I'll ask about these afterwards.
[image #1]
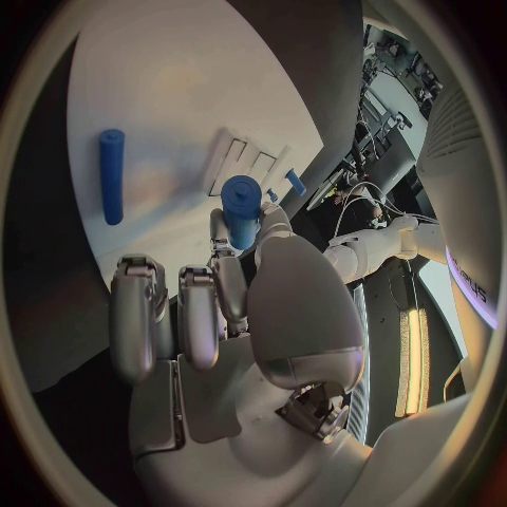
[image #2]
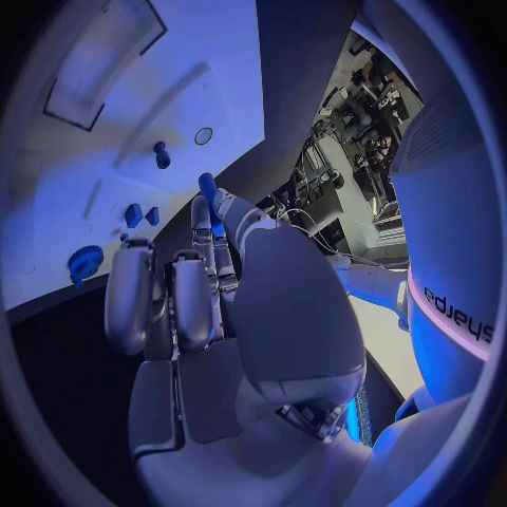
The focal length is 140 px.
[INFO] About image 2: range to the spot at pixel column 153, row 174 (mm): 134
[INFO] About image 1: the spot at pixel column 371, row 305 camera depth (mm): 2153
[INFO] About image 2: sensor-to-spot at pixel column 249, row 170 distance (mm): 315
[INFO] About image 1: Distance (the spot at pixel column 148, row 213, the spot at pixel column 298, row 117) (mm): 195
